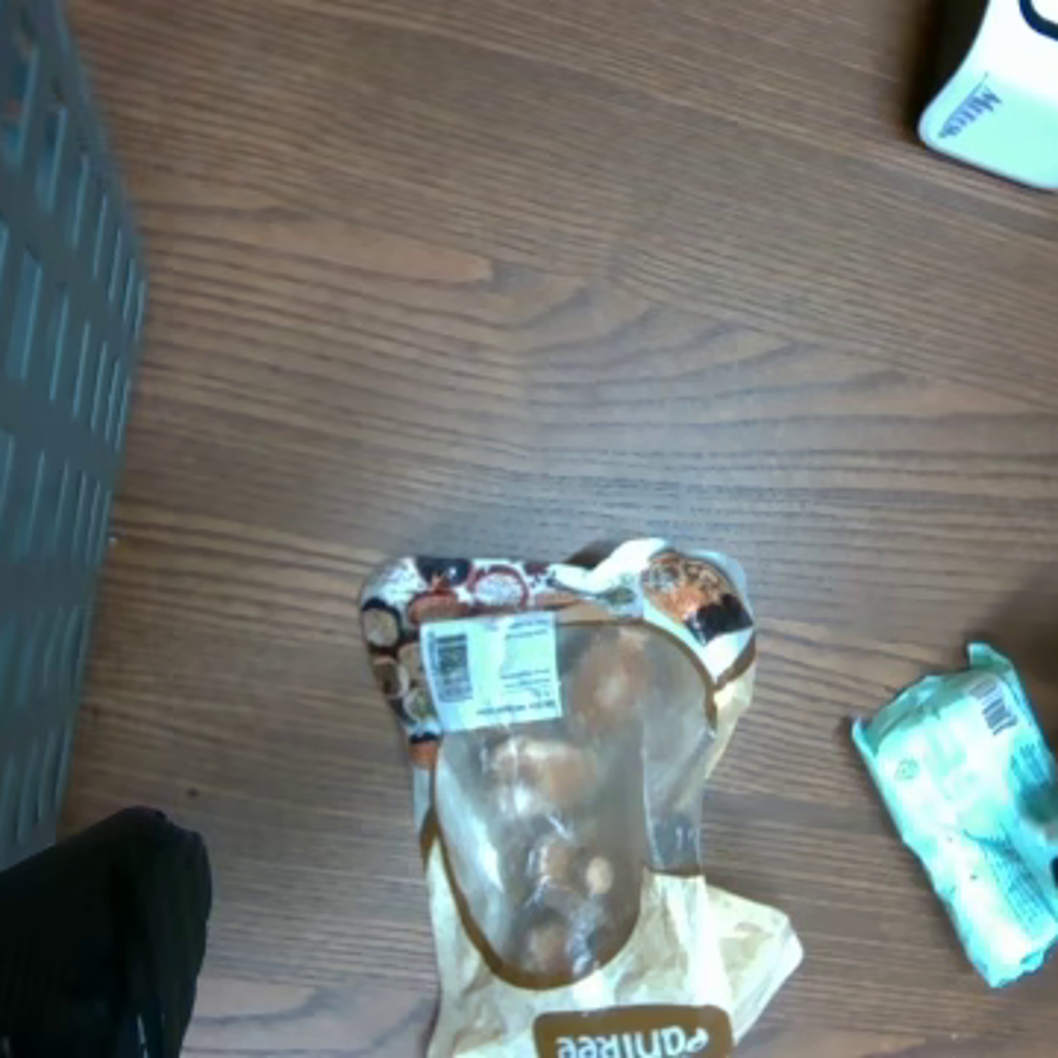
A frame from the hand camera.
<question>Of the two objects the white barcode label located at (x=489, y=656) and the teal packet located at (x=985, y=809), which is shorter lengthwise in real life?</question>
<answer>white barcode label</answer>
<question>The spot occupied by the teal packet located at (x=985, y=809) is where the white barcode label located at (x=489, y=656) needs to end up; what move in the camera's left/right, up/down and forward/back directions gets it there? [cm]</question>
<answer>right by 19.5, down by 6.9, forward by 4.9</answer>
